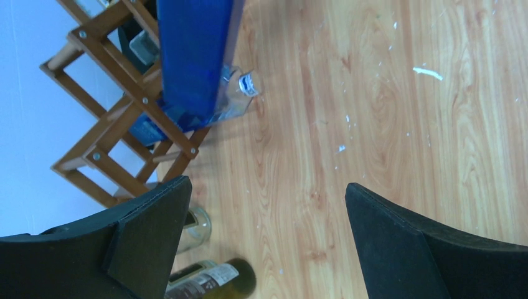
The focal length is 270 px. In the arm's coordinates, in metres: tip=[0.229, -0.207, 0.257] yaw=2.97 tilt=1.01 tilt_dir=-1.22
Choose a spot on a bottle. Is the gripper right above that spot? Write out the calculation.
Bottle: at (193, 56)
Where the gripper would land: (389, 161)
Gap right in the image: about -0.125 m
Gap up in the image: about 0.103 m
Image right, in the arm's axes = (cos(yaw), sin(yaw)) = (cos(2.97), sin(2.97)) = (-0.985, 0.171)
Image up, in the arm's axes = (-sin(yaw), cos(yaw)) = (-0.171, -0.985)
Move = gap right * image right + gap up * image up = -0.125 * (-0.985, 0.171) + 0.103 * (-0.171, -0.985) = (0.106, -0.123) m
New position = tip + move = (0.229, -0.207) + (0.106, -0.123) = (0.335, -0.330) m
Distance to move = sqrt(0.106^2 + (-0.123)^2) = 0.162 m
Lined up (within 0.02 m)? 0.162 >= 0.02, so no
